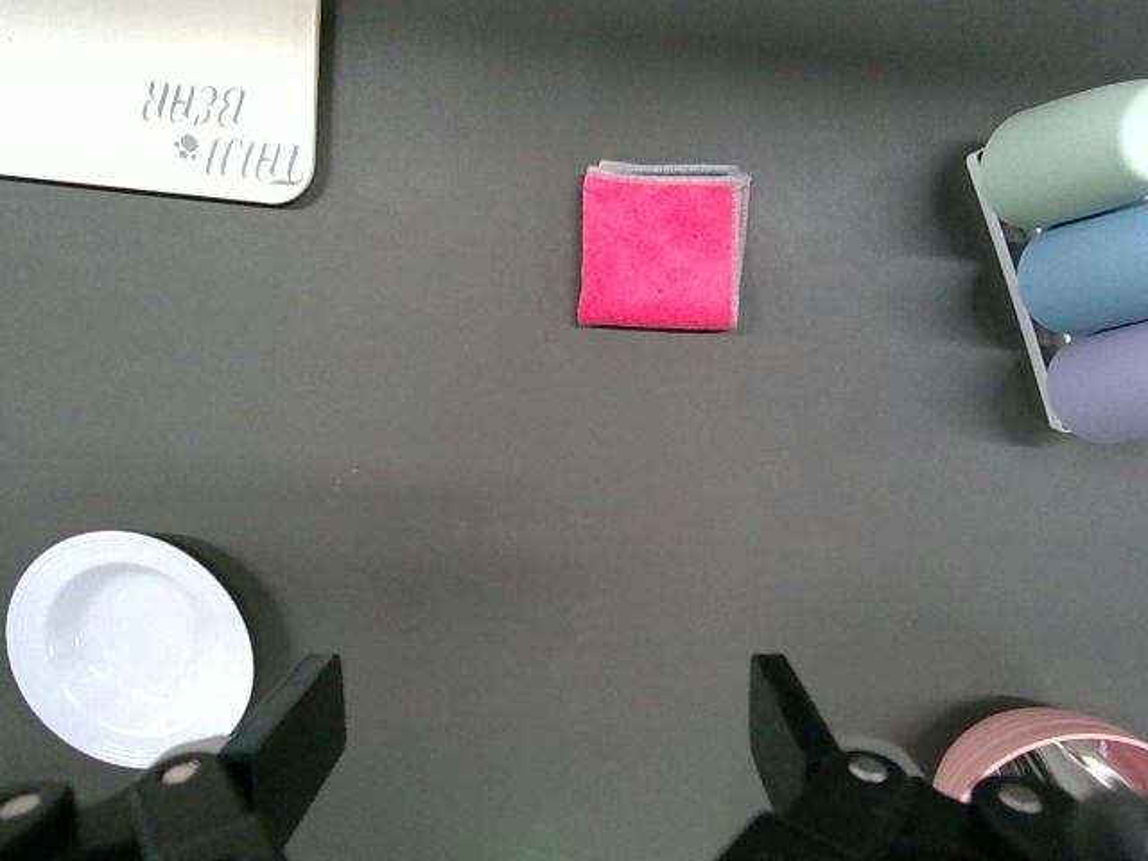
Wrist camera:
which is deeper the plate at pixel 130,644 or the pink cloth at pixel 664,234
the plate
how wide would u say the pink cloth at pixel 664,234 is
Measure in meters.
about 0.117 m
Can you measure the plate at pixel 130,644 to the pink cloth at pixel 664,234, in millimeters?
about 587 mm
